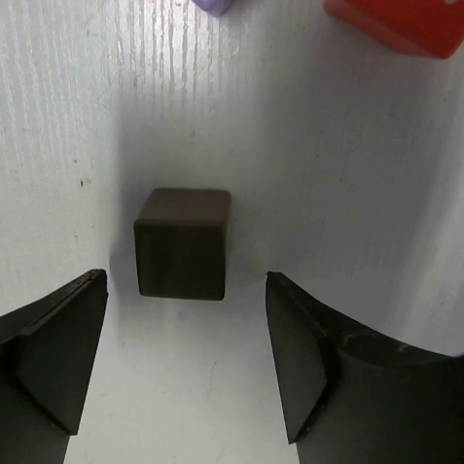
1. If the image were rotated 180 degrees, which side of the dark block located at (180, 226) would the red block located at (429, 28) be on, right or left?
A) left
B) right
A
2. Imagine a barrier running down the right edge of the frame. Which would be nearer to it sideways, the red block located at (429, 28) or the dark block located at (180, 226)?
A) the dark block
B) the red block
B
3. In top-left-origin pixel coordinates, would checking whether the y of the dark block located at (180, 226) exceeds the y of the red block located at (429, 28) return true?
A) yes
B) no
A
